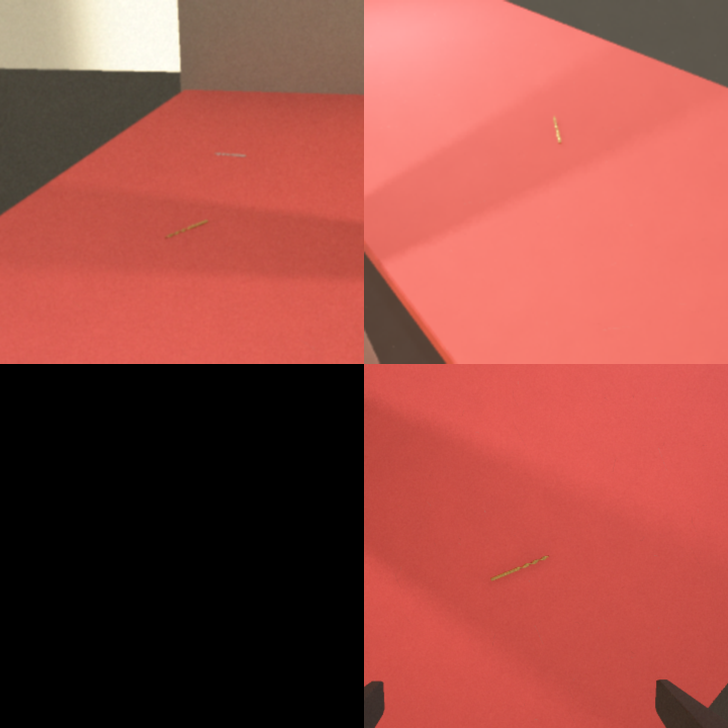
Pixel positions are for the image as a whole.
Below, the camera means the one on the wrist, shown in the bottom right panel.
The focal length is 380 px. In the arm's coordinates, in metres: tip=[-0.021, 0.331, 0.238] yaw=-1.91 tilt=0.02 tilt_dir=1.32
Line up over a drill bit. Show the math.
Drill bit: pixel (516, 568)
Spot straight below the gripper: (527, 563)
Error right in the image ≈ -0.012 m
Error up in the image ≈ -0.006 m
Image right, in the arm's axes = (cos(yaw), sin(yaw)) = (cos(-1.91), sin(-1.91)) = (-0.333, -0.943)
Image up, in the arm's axes = (-sin(yaw), cos(yaw)) = (0.943, -0.333)
Move = error right × image right + error up × image up = -0.012 × (-0.333, -0.943) + (-0.006) × (0.943, -0.333) = (-0.002, 0.013) m
New position = tip + move = (-0.021, 0.331) + (-0.002, 0.013) = (-0.023, 0.344) m
Distance to move = √((-0.002)² + 0.013²) = 0.013 m
Lined up already (within 0.02 m)? 0.013 < 0.02, so yes
